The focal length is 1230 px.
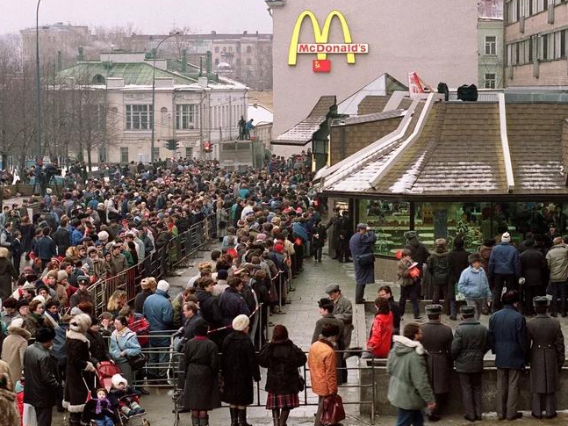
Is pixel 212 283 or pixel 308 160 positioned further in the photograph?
pixel 308 160

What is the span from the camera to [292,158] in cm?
6788

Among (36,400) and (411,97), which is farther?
(411,97)

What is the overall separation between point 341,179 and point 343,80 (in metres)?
50.4

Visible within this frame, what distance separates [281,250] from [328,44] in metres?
53.3

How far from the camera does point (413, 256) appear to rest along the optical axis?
22.1 m

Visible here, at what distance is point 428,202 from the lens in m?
24.9

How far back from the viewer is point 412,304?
866 inches

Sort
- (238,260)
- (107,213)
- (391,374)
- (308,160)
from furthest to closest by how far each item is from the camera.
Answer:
(308,160) → (107,213) → (238,260) → (391,374)

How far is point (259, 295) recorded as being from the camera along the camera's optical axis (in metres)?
20.1

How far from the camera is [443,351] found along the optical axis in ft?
49.9

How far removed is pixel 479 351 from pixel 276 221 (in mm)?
13159

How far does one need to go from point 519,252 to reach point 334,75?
55138mm

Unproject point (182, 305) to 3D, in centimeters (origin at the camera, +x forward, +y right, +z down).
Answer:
(1822, -151, 136)

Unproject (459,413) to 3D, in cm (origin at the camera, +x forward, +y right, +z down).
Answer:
(1569, 224, 256)

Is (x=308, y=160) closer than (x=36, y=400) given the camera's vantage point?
No

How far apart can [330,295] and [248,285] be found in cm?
269

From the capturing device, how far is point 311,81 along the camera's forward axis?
76.2 meters

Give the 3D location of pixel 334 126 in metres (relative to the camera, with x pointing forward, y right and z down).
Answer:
(30.44, 1.26, -2.13)

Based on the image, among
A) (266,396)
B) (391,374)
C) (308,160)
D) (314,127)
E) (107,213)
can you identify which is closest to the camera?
(391,374)

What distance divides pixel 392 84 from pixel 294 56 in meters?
22.4

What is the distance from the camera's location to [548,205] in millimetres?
24885

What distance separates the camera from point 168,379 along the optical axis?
17162mm
